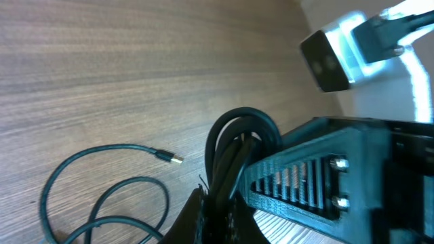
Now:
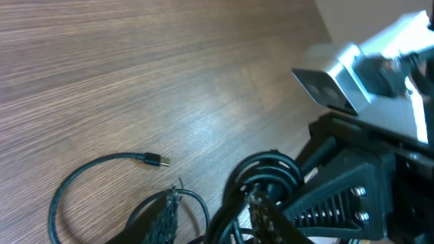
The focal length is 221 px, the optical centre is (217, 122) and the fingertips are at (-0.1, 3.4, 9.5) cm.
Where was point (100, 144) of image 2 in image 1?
[104, 133]
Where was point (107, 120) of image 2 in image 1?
[114, 116]
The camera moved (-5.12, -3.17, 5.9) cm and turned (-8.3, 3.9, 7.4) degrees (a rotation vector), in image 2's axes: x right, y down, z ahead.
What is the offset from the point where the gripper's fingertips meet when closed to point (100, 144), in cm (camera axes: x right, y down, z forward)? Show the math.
In image 1: (104, 133)
Lens distortion: small
Corrected for the turn = (104, 133) rotated by (8.3, -3.9, -7.4) degrees = (85, 117)
Shift in y = 117 - 144 = -27 px
Pixels from centre = 117 - 122 = -5 px
Depth = (focal length * move down - pixels from centre * move ahead) / shift = (221 * (-3.17) - (-5) * 5.9) / (-27) = (-700.57 - (-29.5)) / (-27) = -671.07 / (-27) = 24.9 cm
Right of the camera ≈ -13.4 cm
Down from the camera ≈ 2.5 cm
Offset = (right, down, depth) - fingertips = (-13.4, 2.5, 24.9) - (-0.1, 3.4, 9.5) = (-13.3, -0.9, 15.4) cm
Would the fingertips close on that exact spot? no
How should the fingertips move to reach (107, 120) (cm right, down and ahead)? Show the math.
In image 1: (114, 116)
Lens distortion: small
Corrected for the turn = (114, 116) rotated by (8.3, -3.9, -7.4) degrees = (92, 98)
Shift in y = 98 - 120 = -22 px
Pixels from centre = 98 - 122 = -24 px
Depth = (focal length * move down - pixels from centre * move ahead) / shift = (221 * (-3.17) - (-24) * 5.9) / (-22) = (-700.57 - (-141.6)) / (-22) = -558.97 / (-22) = 25.4 cm
Right of the camera ≈ -12.8 cm
Down from the camera ≈ -0.2 cm
Offset = (right, down, depth) - fingertips = (-12.8, -0.2, 25.4) - (-0.1, 3.4, 9.5) = (-12.7, -3.6, 15.9) cm
Would the fingertips close on that exact spot? no
